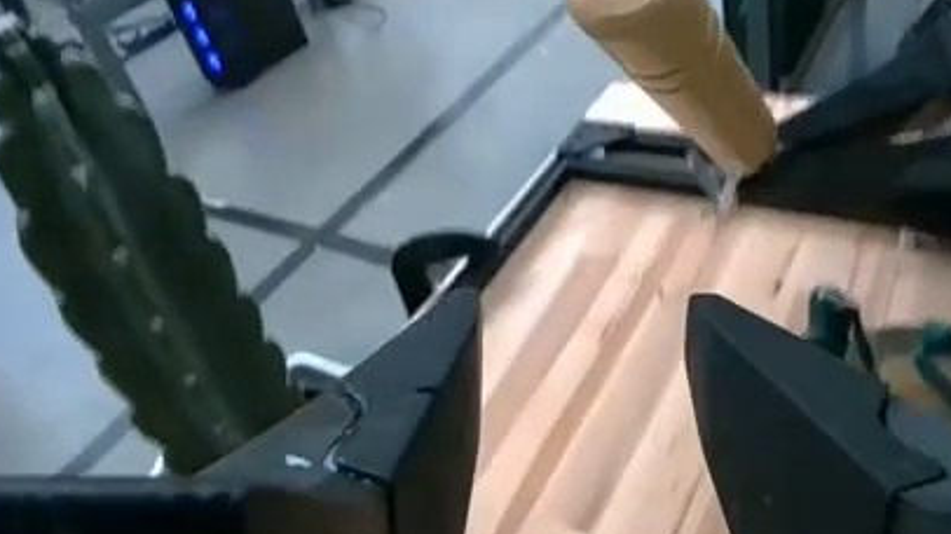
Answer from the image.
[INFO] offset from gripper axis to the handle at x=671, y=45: Right by 14 mm, up by 39 mm
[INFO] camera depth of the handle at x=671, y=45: 117 mm
